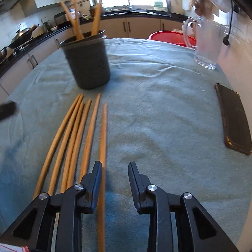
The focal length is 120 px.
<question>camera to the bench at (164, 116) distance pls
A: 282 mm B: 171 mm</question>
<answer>B</answer>
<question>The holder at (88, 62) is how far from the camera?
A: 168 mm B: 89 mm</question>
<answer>A</answer>
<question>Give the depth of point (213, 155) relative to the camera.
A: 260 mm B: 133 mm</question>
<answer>B</answer>
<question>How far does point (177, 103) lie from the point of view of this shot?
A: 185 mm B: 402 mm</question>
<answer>A</answer>
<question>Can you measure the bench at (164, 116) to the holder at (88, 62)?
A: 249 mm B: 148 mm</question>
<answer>B</answer>
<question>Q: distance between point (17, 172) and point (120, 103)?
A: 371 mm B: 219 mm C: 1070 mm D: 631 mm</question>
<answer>B</answer>
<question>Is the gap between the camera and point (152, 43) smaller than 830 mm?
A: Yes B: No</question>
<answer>A</answer>
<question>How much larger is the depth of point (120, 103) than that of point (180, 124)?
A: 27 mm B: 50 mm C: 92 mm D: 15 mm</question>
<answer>A</answer>
